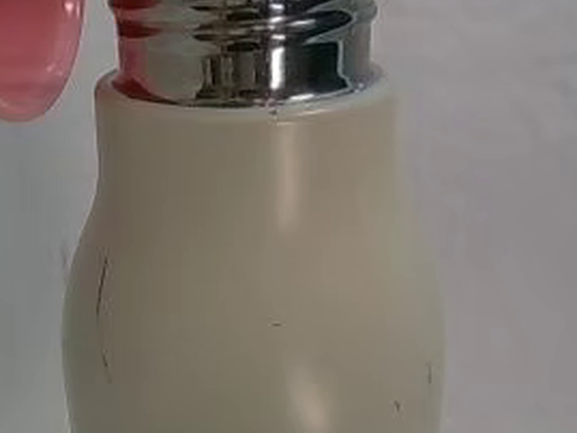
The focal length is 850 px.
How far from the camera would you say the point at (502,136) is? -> 582 mm
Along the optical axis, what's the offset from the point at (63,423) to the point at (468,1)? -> 219 mm
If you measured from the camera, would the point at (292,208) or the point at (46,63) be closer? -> The point at (292,208)
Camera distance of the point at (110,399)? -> 137 mm
